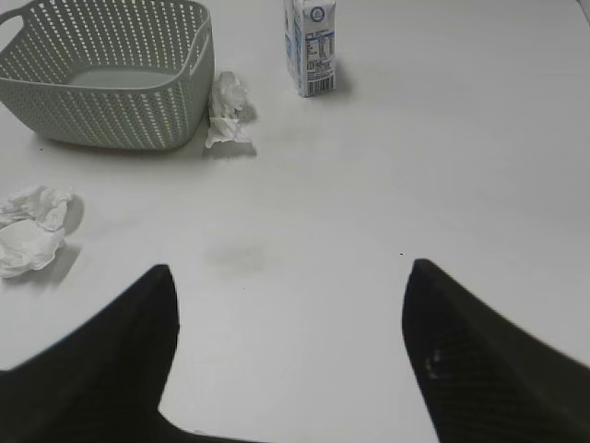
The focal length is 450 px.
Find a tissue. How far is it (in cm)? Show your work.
Position in the image: (228, 101)
Edges: (209, 110), (244, 108)
Apparent size = √((244 − 209)² + (110 − 108)²) = 35 px
True size ≈ 3.7 cm
Depth = focal length × true size ÷ apparent size = 450 × 3.7 ÷ 35 = 47.6 cm
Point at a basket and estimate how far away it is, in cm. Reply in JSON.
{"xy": [68, 41], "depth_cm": 51.9}
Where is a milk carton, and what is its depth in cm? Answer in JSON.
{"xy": [310, 25], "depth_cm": 43.4}
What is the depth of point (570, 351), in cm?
30.3
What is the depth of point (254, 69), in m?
0.544
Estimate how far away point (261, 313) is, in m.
0.345
